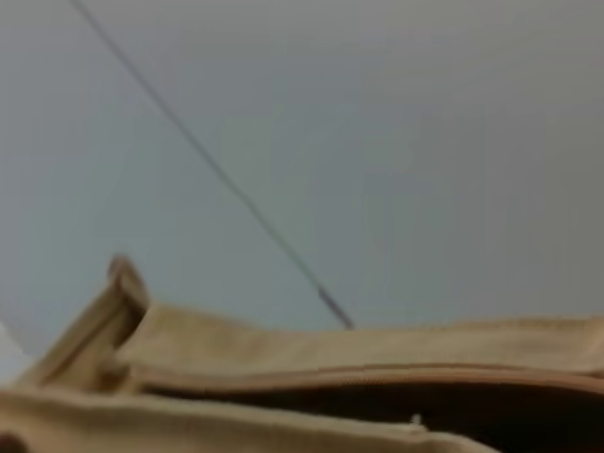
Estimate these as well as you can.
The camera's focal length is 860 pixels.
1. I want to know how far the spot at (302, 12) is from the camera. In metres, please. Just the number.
0.543
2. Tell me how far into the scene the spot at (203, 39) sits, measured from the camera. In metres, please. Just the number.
0.594
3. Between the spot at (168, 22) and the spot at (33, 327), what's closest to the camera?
spot at (168, 22)
